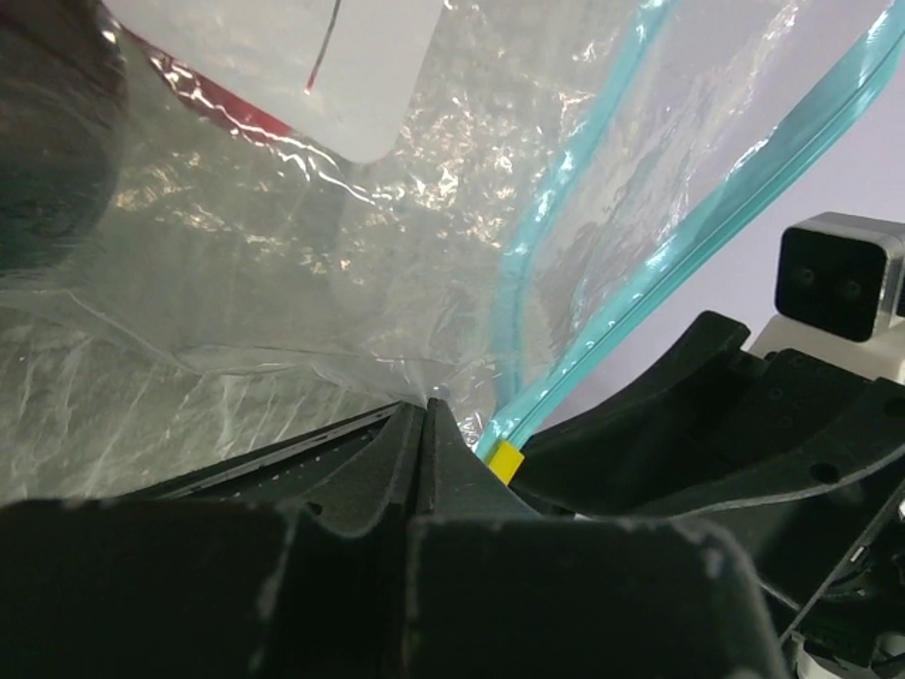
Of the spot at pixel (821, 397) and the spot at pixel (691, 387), the spot at pixel (691, 387) is lower.
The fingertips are 12.6 cm off the tabletop.
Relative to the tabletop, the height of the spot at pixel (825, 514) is 23.8 cm.
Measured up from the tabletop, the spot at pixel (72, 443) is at 0.0 cm.
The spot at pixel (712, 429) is 20.3 cm above the tabletop.
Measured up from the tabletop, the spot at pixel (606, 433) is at 16.7 cm.
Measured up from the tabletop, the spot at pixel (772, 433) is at 22.2 cm.
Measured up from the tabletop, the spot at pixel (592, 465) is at 16.7 cm.
